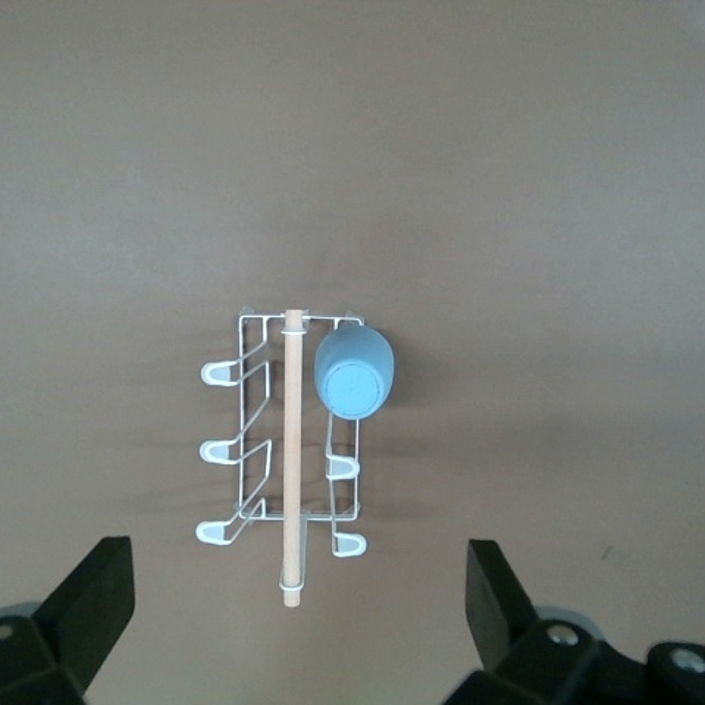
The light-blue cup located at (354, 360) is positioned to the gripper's right.
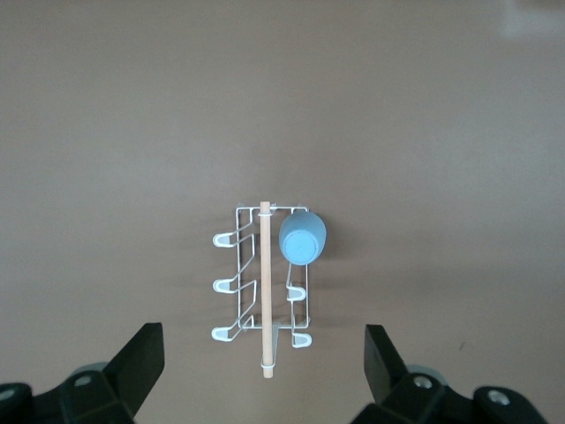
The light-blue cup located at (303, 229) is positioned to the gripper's right.
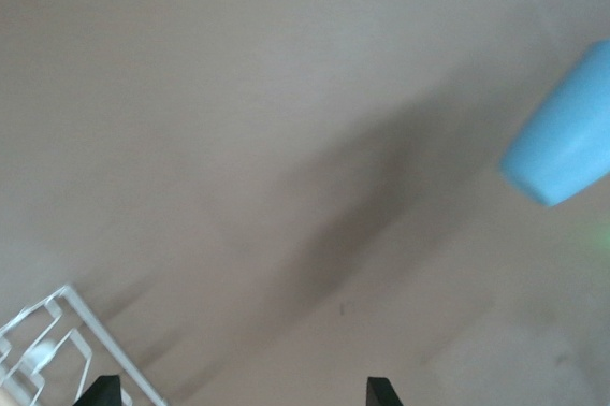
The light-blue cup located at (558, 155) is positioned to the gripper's right.
